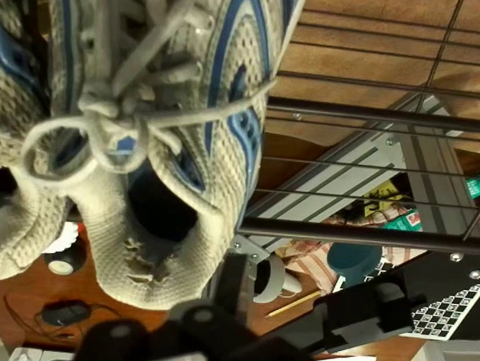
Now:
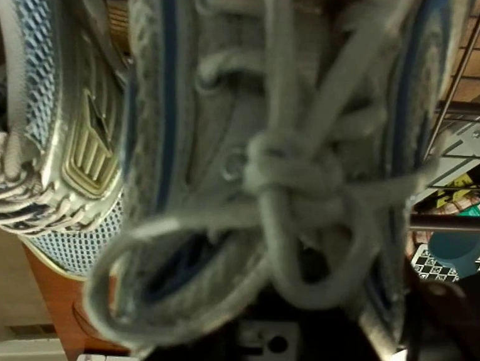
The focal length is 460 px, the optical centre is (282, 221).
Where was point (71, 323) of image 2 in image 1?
[7, 316]
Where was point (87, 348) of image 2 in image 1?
[26, 342]
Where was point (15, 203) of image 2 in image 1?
out of view
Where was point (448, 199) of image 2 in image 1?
[375, 207]
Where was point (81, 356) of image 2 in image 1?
[17, 349]
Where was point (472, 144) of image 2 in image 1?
[386, 152]
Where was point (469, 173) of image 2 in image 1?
[392, 182]
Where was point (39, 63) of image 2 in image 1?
out of view
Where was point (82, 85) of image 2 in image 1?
out of view
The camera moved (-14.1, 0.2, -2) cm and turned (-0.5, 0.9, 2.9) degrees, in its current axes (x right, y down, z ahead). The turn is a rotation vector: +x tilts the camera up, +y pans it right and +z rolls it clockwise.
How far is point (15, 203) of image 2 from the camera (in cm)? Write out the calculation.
Same point in image 1: out of view, so can't triangulate
Estimated depth ≈ 18.9 cm
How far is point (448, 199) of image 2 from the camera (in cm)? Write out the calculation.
Same point in image 1: (375, 207)
Lens distortion: small
Without the rotation = (375, 207) rotated by (0.5, -0.9, -2.9) degrees = (367, 199)
Shift in x = 367 - 448 = -81 px
Pixels from centre = 367 - 282 = 85 px
Depth = (focal length × move right - pixels from centre × move ahead) / shift = (460 × (-14.1) - 85 × (-2)) / (-81) = (-6486 - (-170)) / (-81) = -6316 / (-81) = 78.0 cm
